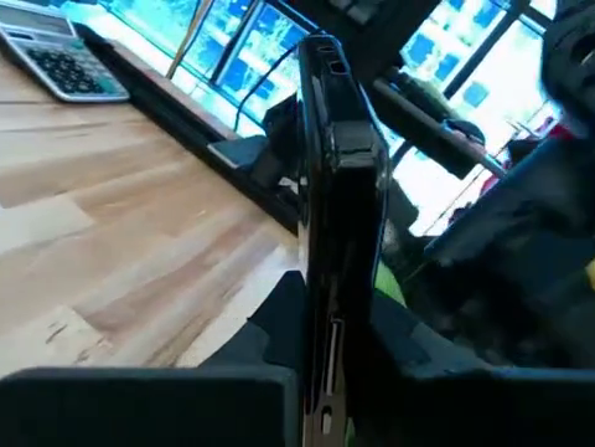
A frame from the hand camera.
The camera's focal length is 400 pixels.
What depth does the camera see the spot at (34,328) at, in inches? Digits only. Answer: 9.3
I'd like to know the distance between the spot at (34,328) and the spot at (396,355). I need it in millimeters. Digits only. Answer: 252
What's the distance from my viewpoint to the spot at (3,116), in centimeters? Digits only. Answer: 36.7
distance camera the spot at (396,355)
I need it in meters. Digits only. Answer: 0.065
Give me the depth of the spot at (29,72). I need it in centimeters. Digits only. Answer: 44.5
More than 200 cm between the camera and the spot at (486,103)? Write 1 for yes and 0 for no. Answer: 1
